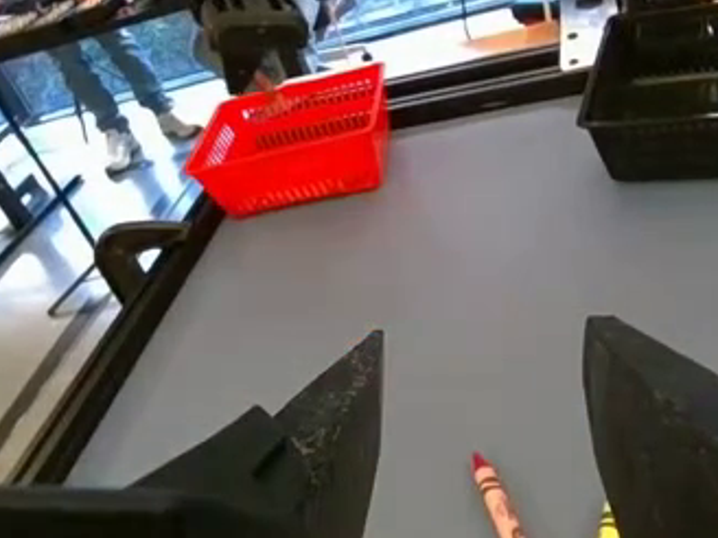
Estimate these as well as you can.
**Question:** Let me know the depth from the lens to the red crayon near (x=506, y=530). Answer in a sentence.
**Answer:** It's 27.9 cm away.

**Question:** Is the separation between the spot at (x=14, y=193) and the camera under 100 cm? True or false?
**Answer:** False

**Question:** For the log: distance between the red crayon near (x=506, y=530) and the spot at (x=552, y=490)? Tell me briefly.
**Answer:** Looks like 2.8 cm.

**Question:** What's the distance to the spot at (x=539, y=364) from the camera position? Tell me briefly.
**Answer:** Depth: 34.8 cm.

